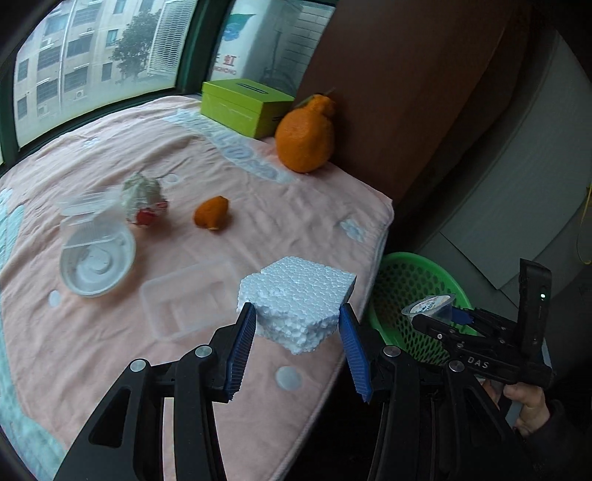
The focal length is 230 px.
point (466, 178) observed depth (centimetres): 53.8
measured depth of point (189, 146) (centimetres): 35.4
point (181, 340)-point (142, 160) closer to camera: point (181, 340)
